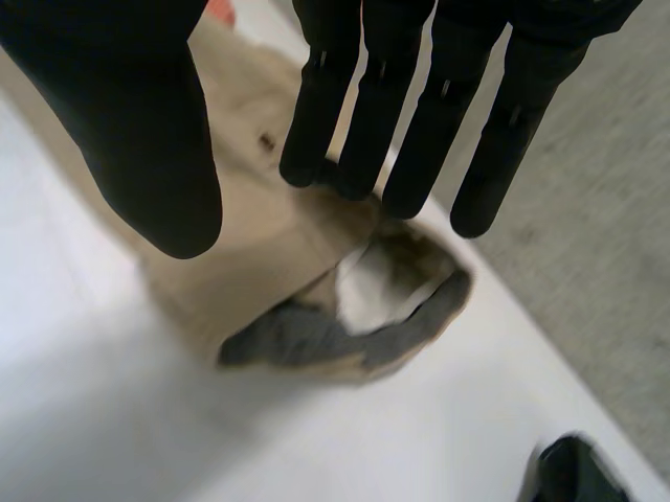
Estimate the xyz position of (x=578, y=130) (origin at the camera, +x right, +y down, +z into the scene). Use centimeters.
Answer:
(31.7, -15.1, 52.4)

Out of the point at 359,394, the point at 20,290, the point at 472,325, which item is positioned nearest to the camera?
the point at 20,290

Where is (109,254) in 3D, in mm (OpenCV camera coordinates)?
(-139, 4, 257)

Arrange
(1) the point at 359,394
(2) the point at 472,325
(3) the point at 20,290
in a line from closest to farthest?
1. (3) the point at 20,290
2. (1) the point at 359,394
3. (2) the point at 472,325

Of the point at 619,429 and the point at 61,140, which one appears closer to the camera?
the point at 61,140

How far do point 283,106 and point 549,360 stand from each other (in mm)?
429

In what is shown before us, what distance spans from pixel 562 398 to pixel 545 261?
0.595ft

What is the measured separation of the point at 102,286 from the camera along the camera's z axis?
0.244 metres

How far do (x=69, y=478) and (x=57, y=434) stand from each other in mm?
21

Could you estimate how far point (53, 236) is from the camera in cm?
24.4

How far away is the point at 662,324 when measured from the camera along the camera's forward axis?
48.9cm

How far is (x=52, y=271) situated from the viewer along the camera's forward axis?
0.766 ft

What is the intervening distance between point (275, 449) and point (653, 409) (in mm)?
502

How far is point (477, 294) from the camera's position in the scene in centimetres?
50.8

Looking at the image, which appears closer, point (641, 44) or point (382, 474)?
point (382, 474)

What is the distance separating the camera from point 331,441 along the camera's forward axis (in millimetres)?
270

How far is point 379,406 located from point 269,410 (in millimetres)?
93

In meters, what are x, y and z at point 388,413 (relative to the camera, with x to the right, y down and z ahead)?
(0.044, 0.126, 0.311)

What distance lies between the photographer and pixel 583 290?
1.755 feet

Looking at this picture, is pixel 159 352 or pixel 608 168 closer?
pixel 159 352

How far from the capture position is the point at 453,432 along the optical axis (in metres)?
0.339

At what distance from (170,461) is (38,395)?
72mm

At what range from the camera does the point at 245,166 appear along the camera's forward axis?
343 millimetres
